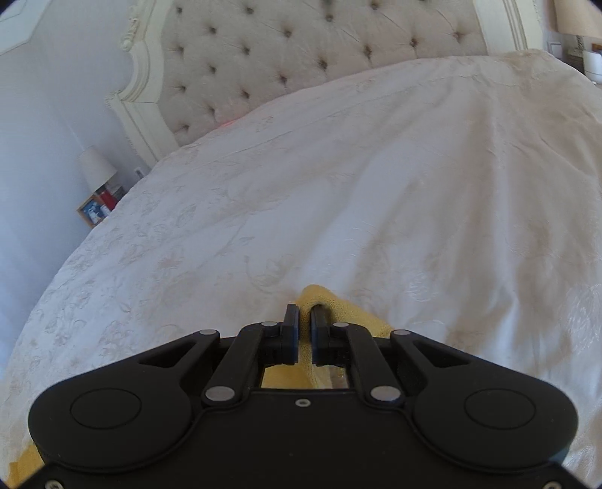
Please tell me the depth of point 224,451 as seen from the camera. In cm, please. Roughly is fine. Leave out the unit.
4
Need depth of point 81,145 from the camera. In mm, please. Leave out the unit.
1247
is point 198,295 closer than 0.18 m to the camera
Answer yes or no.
No.
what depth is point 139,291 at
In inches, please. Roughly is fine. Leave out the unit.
16
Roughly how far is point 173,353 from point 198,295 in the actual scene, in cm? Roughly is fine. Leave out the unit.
29
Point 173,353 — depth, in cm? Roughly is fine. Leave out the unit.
8
